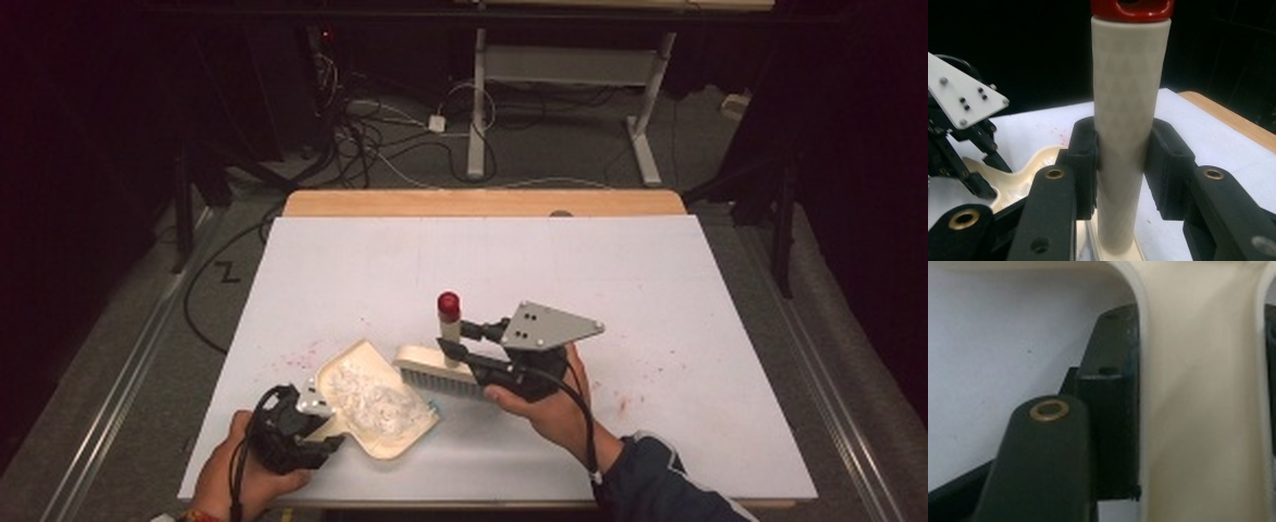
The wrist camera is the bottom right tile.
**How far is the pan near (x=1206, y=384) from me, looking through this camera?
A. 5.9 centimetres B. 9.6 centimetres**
B

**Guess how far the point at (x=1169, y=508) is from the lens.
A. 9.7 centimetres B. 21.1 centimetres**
A

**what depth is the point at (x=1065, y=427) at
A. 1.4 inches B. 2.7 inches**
B

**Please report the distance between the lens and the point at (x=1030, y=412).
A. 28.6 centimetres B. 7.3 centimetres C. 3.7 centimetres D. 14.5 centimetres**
B

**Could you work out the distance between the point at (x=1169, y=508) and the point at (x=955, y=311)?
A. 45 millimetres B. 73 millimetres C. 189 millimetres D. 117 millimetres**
B

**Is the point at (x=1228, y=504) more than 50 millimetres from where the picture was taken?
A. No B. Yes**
B

